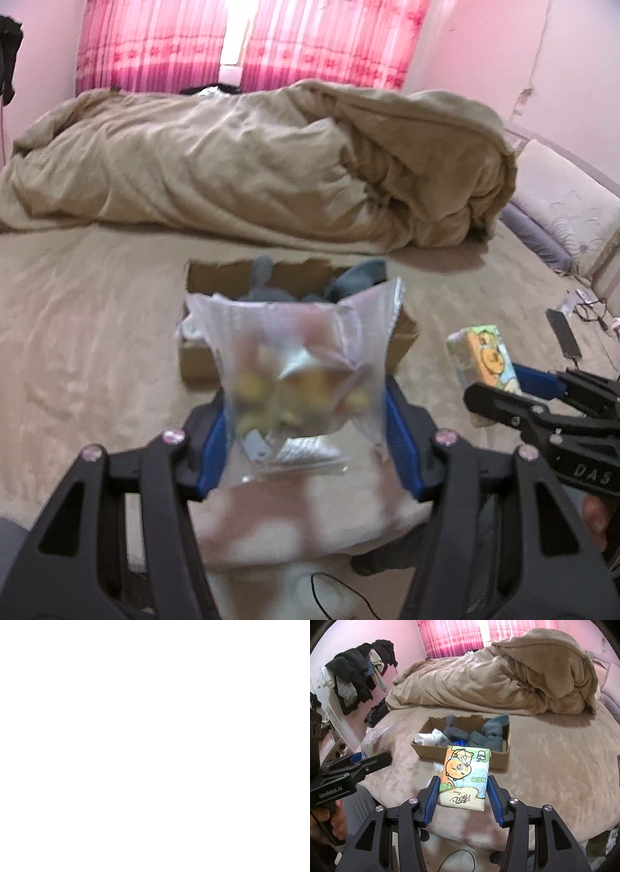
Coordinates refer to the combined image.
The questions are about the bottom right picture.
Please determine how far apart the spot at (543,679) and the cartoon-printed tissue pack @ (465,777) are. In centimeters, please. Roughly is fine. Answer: 46 cm
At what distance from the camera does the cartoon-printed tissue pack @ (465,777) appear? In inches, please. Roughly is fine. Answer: 4 in
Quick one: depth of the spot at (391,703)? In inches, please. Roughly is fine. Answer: 28 in
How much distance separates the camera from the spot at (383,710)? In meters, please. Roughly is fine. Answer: 1.28 m
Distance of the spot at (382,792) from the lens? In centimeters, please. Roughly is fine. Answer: 31 cm
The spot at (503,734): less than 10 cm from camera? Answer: no
